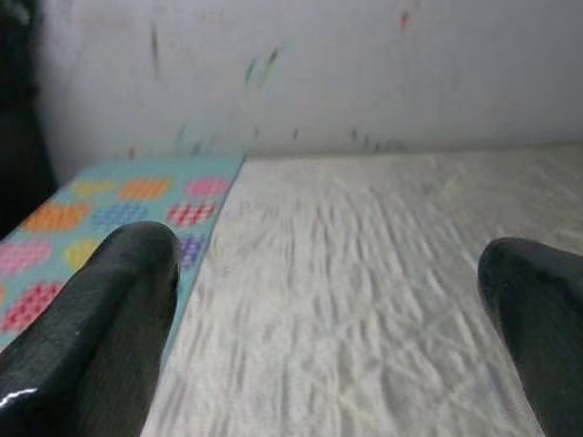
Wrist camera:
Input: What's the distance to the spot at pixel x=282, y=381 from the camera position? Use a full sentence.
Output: The spot at pixel x=282, y=381 appears at a camera distance of 65.6 cm.
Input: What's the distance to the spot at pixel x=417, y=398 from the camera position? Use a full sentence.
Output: The spot at pixel x=417, y=398 appears at a camera distance of 60.8 cm.
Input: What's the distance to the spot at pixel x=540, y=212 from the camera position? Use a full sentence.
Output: The spot at pixel x=540, y=212 appears at a camera distance of 106.2 cm.
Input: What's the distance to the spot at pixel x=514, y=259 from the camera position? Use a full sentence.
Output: The spot at pixel x=514, y=259 appears at a camera distance of 8.9 cm.
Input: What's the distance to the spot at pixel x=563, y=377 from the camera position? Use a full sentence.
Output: The spot at pixel x=563, y=377 appears at a camera distance of 7.3 cm.
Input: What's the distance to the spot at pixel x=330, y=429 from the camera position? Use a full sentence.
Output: The spot at pixel x=330, y=429 appears at a camera distance of 57.9 cm.
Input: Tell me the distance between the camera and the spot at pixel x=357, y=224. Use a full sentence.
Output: From where the picture was taken, the spot at pixel x=357, y=224 is about 106.6 cm away.
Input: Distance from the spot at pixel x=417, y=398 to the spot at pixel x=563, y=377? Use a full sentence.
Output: The spot at pixel x=417, y=398 lies at a distance from the spot at pixel x=563, y=377 of about 58.7 cm.
